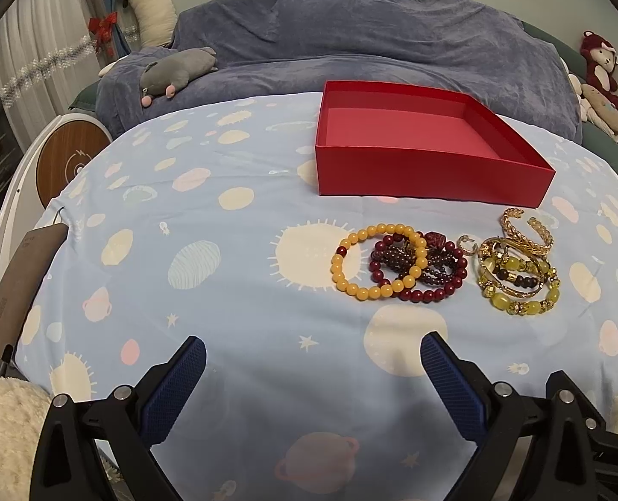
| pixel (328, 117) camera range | 35 centimeters |
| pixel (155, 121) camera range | 49 centimeters |
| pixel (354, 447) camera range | 10 centimeters |
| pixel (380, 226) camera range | 18 centimeters |
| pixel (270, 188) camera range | 24 centimeters |
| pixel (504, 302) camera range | 14 centimeters |
